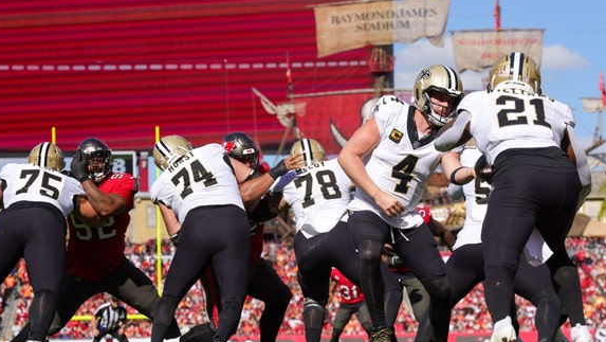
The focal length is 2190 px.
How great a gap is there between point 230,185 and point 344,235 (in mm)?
2624

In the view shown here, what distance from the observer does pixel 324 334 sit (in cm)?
5270

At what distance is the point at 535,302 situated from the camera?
1757 cm

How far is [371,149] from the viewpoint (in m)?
17.1

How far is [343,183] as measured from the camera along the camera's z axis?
21.1 m

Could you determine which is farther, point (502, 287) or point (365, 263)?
point (365, 263)

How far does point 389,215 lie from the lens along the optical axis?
1596cm

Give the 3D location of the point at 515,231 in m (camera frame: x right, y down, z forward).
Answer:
(1.29, 0.37, 13.32)

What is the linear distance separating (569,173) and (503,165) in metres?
0.41

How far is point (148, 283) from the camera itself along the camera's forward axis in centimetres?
2030

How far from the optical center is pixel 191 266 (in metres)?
16.7

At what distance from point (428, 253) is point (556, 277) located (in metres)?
1.22

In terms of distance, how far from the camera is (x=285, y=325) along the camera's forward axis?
60737 millimetres

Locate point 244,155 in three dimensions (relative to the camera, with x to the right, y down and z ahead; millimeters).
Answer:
(-522, -142, 19674)

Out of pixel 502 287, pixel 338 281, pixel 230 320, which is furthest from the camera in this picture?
pixel 338 281

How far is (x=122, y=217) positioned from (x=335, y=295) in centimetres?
4493

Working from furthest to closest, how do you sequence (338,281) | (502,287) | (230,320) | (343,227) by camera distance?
(338,281), (343,227), (230,320), (502,287)

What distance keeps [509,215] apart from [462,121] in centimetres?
103

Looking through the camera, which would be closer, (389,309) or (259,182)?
(259,182)

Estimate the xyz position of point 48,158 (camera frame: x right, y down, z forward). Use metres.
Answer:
(-2.21, -0.11, 19.01)

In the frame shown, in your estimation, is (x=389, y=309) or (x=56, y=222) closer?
(x=56, y=222)

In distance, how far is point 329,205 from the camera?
20639 mm

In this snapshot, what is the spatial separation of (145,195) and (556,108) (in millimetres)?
39610
